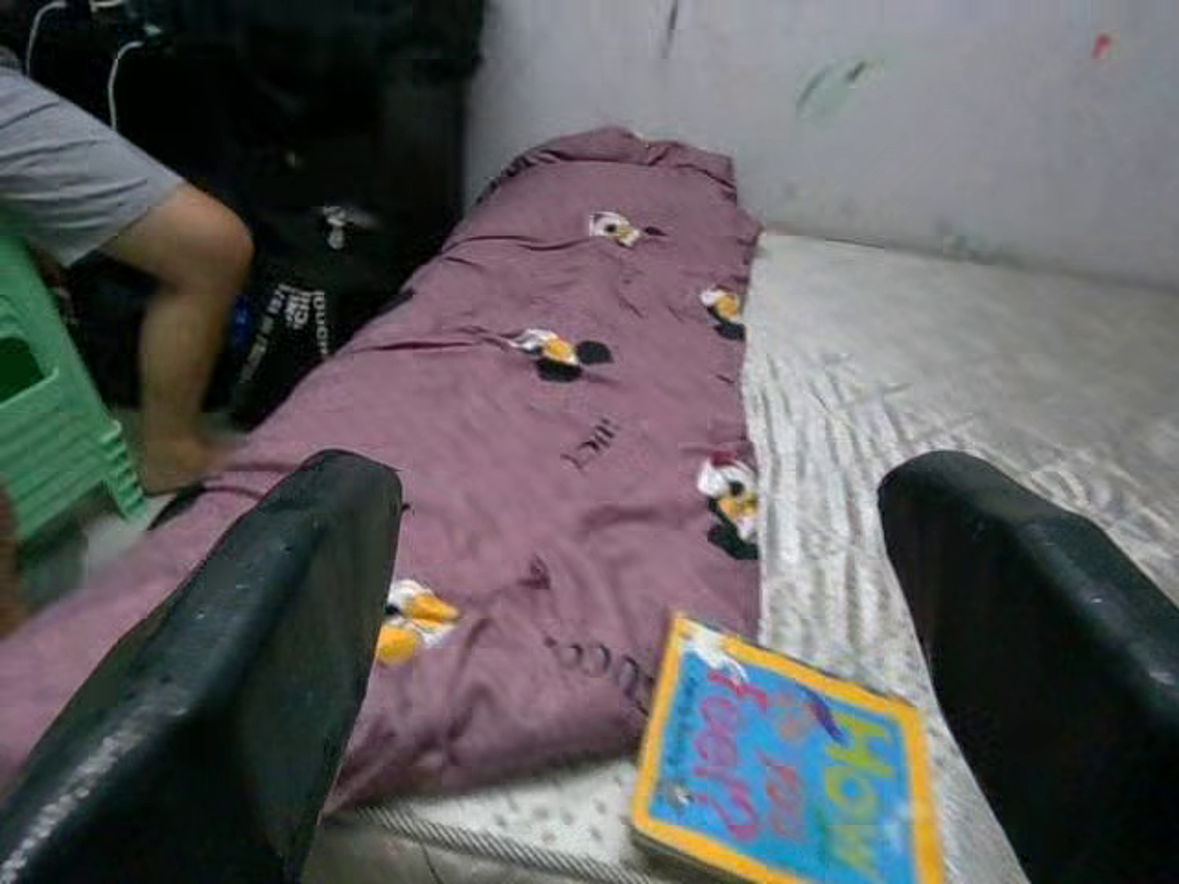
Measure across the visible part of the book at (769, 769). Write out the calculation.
Actual size ≈ 18.2 cm
Edge pixels: (649, 725), (936, 831)
Apparent size = √((936 − 649)² + (831 − 725)²) = 306 px
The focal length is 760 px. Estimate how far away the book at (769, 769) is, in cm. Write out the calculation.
Distance from the camera = focal length × actual size ÷ apparent size = 760 × 18.2 ÷ 306 = 45.2 cm
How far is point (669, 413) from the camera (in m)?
0.801
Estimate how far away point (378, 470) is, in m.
0.094
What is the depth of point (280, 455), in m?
0.680
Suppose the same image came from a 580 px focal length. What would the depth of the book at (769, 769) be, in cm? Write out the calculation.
Distance from the camera = focal length × actual size ÷ apparent size = 580 × 18.2 ÷ 306 = 34.5 cm
